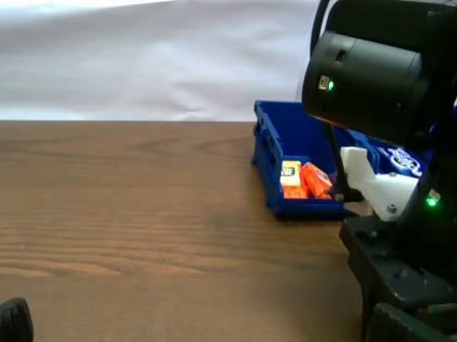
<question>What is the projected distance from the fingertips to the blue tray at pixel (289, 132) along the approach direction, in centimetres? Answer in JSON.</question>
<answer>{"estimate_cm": 40.9}</answer>
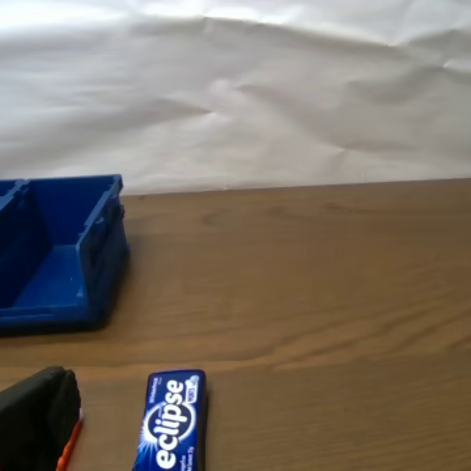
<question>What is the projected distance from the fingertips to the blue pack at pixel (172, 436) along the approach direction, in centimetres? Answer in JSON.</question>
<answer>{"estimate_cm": 9.3}</answer>
